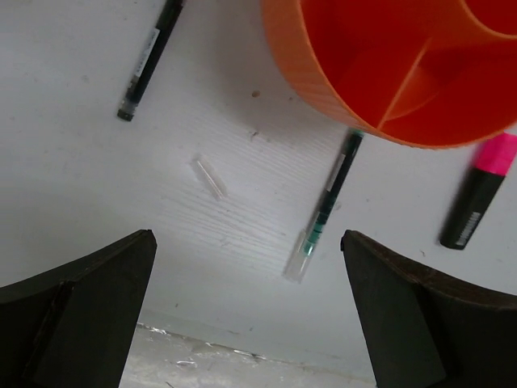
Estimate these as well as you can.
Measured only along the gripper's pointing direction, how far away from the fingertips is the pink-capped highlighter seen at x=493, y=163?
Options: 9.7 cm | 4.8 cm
9.7 cm
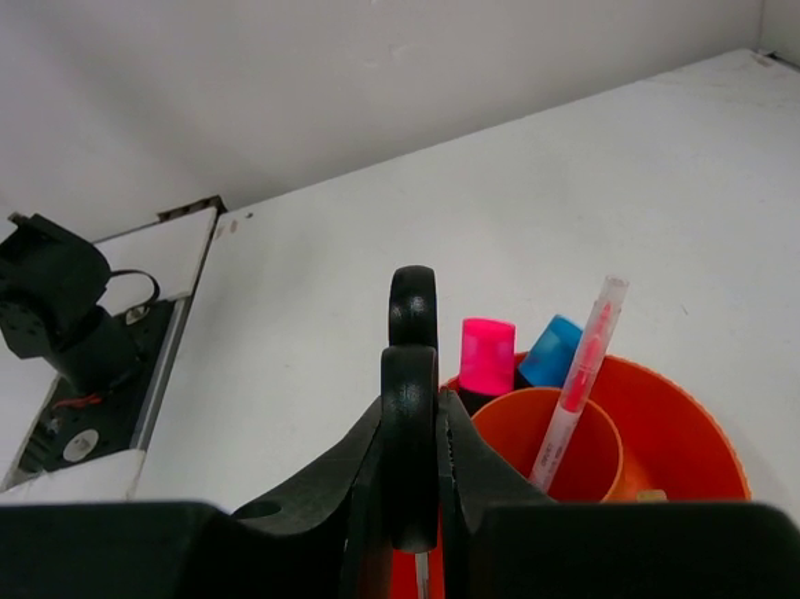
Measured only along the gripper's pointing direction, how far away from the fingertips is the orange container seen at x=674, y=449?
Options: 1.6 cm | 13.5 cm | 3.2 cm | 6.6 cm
3.2 cm
